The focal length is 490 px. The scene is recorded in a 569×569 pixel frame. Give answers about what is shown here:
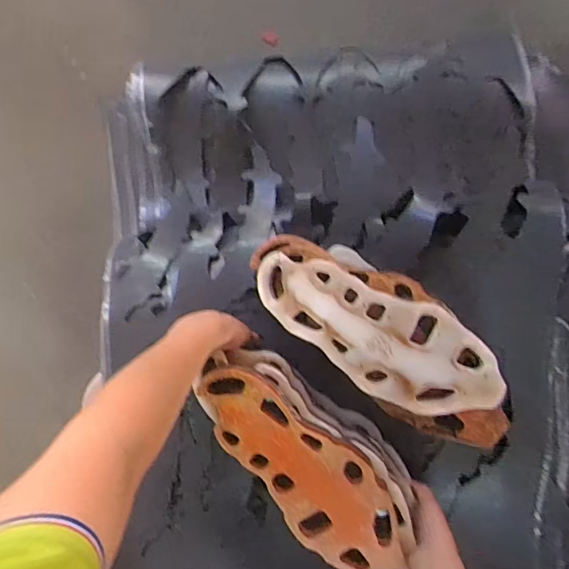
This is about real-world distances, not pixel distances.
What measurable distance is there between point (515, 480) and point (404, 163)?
0.45m

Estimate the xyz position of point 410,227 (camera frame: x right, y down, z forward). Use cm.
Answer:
(15.1, -6.9, 60.7)

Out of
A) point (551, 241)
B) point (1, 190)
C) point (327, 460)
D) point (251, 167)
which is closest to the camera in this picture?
point (327, 460)

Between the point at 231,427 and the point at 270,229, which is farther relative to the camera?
the point at 270,229

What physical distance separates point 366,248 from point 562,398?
0.30m

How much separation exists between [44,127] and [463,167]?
0.87 m

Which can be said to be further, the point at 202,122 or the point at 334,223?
the point at 202,122

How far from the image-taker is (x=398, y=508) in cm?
53.1

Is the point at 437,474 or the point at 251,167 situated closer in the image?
the point at 437,474

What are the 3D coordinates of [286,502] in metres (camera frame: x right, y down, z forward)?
(0.001, 0.235, 0.520)

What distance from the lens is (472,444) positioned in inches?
20.73

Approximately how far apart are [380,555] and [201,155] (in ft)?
1.91

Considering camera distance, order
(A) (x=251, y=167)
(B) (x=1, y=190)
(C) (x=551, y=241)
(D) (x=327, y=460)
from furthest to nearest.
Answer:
(B) (x=1, y=190) → (A) (x=251, y=167) → (C) (x=551, y=241) → (D) (x=327, y=460)

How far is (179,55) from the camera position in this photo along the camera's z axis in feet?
3.29

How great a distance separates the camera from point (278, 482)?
20.44 inches

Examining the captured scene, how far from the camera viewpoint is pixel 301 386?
556mm

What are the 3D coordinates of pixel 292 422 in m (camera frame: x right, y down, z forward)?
(0.007, 0.145, 0.509)

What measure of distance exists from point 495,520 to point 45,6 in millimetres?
1216

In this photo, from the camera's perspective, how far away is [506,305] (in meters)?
0.63

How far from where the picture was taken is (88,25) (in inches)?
38.76

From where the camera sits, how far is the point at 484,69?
29.38 inches

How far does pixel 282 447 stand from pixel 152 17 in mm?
899

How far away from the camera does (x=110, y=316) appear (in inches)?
24.35
